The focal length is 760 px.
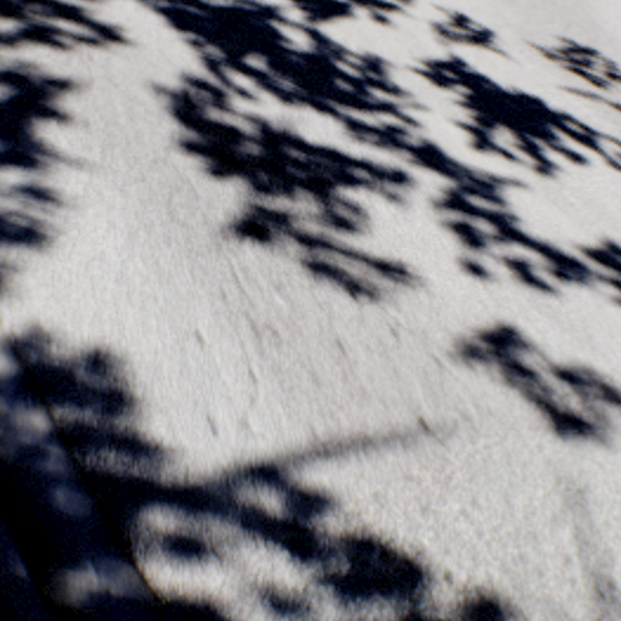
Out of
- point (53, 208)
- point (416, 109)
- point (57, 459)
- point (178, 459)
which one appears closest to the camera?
point (57, 459)

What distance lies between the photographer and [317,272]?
4.00m

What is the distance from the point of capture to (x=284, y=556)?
290 centimetres

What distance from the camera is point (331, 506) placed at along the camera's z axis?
10.2 ft

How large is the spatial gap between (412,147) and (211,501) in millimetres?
3166

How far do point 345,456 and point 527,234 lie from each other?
2430 millimetres

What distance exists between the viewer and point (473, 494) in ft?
11.2

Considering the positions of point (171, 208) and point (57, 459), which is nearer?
point (57, 459)

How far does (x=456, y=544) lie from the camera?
322 cm

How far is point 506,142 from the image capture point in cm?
585

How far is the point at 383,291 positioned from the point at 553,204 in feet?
6.61

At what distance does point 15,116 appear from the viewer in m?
3.87

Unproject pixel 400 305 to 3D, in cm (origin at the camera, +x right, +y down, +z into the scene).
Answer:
(46, -5, 408)

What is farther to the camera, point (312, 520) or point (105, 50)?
point (105, 50)

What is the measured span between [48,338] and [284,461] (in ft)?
3.56

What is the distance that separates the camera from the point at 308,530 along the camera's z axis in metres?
3.01

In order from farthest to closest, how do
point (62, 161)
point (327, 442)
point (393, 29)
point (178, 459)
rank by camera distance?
1. point (393, 29)
2. point (62, 161)
3. point (327, 442)
4. point (178, 459)

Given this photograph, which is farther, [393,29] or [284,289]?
[393,29]

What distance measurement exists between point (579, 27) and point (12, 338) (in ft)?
25.7

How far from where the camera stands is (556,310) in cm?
459

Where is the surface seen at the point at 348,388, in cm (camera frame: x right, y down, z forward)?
(16, 34, 356)

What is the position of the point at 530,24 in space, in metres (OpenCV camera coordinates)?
(2.37, -3.12, 8.03)

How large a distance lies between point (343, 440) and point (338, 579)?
0.61 meters
